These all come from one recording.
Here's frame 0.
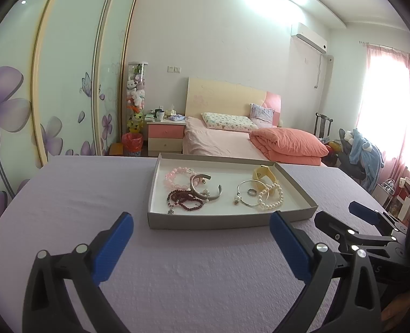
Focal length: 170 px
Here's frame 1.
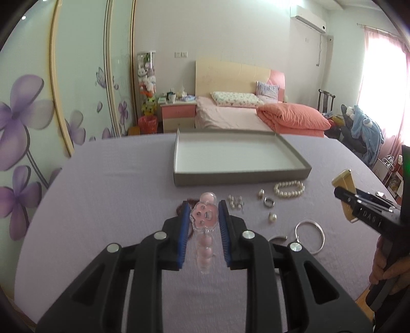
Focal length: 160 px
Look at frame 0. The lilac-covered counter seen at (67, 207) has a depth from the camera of 0.22 meters.
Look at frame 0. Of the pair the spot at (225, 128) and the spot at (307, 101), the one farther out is the spot at (307, 101).
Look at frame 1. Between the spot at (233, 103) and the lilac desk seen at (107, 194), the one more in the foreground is the lilac desk seen at (107, 194).
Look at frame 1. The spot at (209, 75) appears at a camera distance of 1.95 meters.
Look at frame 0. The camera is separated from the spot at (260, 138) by 1.60 meters.
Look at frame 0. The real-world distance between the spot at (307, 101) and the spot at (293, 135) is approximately 1.85 meters.
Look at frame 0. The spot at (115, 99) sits 1.69 meters from the camera.
